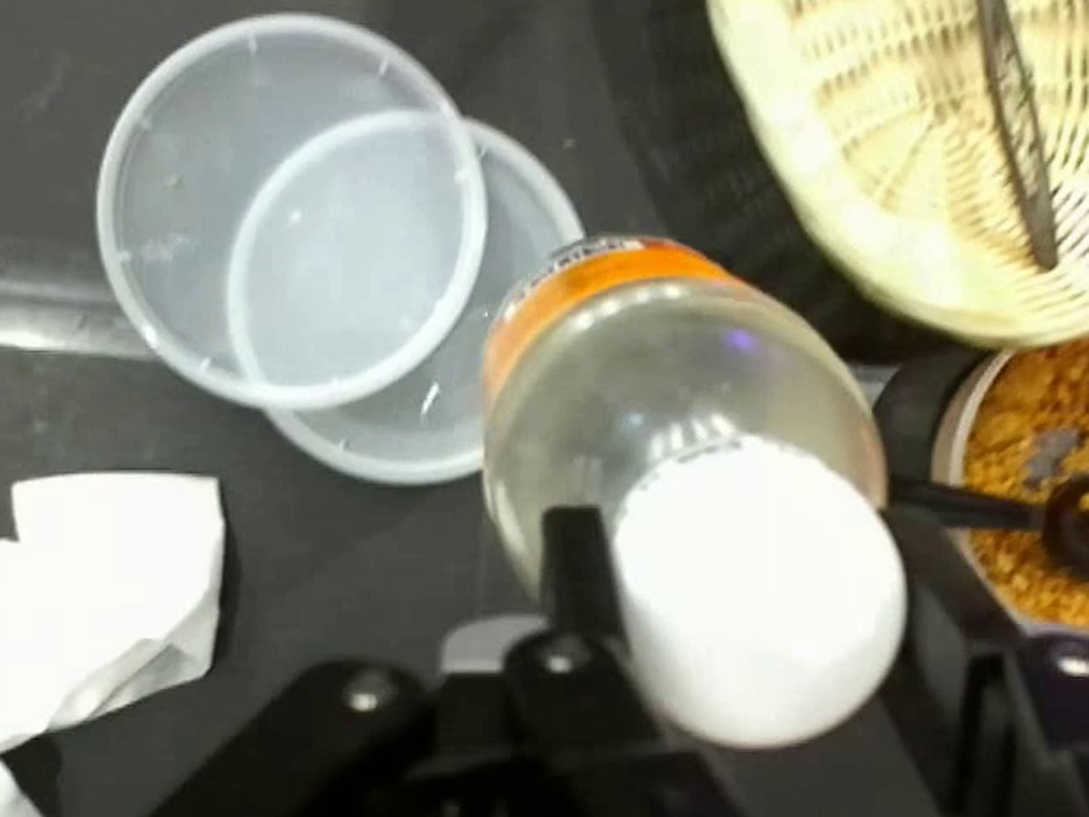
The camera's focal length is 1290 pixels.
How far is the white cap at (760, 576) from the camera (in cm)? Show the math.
True span ≈ 3.6 cm
Endpoints: (740, 444), (787, 742)
Span in the image = √((787 − 740)² + (742 − 444)²) = 302 px
Distance = focal length × true span ÷ span in the image = 1290 × 3.6 ÷ 302 = 15.4 cm
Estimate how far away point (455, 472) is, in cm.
42.0
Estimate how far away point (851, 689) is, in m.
0.152
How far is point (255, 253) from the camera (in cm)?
41.3
